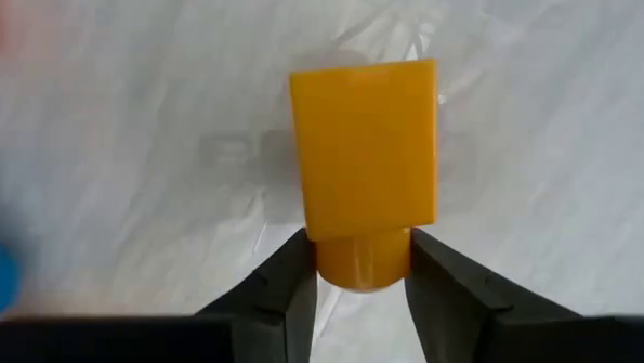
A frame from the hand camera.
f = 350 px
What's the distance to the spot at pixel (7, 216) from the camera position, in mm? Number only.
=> 134
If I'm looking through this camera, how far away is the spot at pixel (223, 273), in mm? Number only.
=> 142
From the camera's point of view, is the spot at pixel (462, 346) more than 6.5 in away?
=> No
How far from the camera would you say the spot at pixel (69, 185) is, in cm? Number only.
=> 13.2
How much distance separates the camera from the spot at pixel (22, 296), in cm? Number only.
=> 14.3
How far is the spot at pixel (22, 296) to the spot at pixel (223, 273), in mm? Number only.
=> 85
